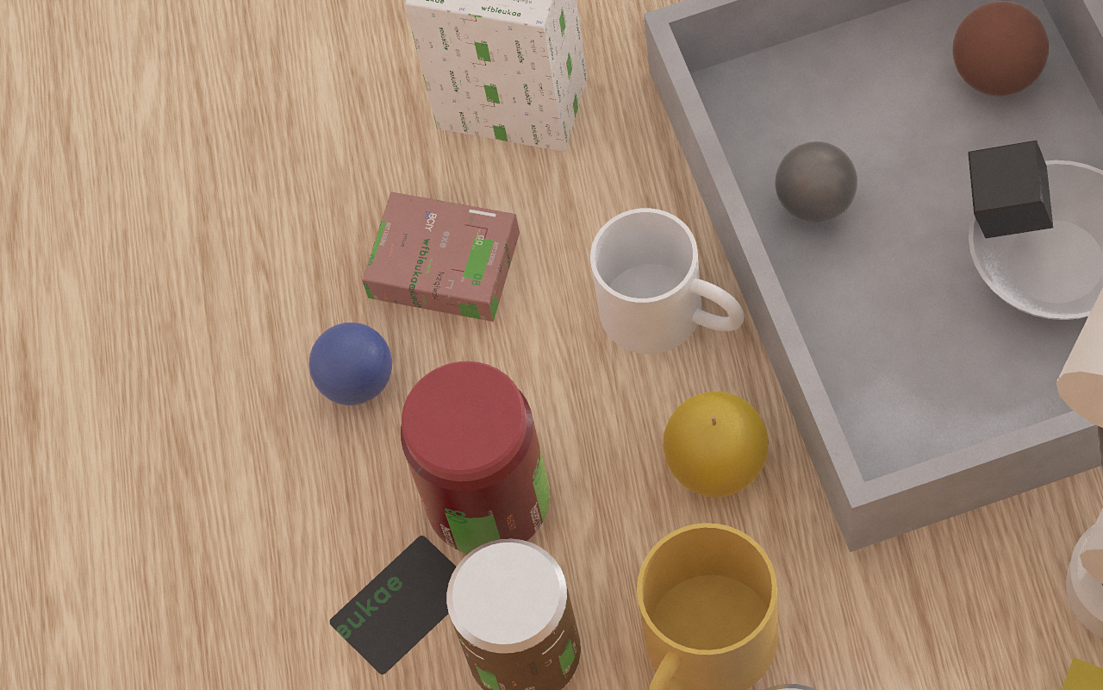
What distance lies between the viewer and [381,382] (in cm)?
160.1

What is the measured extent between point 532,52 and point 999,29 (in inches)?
12.82

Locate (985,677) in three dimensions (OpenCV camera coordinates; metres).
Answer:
(0.276, 0.211, 1.503)

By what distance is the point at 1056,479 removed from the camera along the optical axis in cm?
155.5

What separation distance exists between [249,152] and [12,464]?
287mm

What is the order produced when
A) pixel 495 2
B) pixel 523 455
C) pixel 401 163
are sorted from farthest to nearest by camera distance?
pixel 401 163
pixel 495 2
pixel 523 455

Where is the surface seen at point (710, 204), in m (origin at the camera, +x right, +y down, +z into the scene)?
(0.111, -0.098, 1.649)

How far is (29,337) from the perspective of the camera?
1679 mm

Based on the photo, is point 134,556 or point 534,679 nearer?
point 534,679

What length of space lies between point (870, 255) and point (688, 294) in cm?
14.8

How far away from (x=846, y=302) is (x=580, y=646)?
0.31m

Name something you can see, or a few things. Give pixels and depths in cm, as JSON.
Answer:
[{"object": "bowl", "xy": [1053, 255], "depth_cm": 162.4}, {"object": "ball", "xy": [1000, 48], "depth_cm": 163.5}]

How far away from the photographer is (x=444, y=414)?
1.47m

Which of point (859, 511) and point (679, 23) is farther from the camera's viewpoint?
point (679, 23)

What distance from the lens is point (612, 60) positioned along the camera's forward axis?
1.74 metres

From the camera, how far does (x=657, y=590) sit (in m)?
1.52

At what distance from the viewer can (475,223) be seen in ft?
5.42

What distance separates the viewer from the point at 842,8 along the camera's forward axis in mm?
1712
